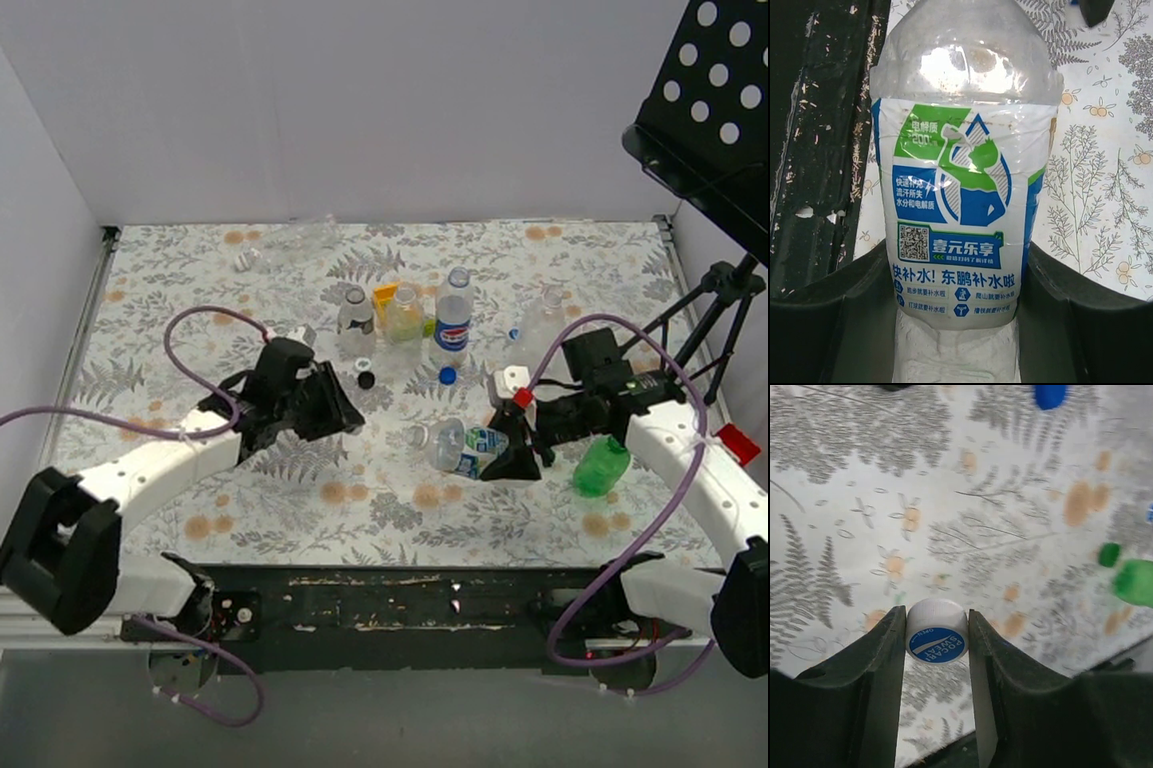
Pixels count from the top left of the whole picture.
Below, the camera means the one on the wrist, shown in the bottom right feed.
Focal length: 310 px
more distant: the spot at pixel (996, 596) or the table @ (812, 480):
The spot at pixel (996, 596).
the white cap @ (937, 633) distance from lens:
13.2 centimetres.
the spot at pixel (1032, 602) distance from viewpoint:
33.3 centimetres.
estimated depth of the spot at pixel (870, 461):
18.8 centimetres.
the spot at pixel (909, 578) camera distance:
22.9 centimetres.
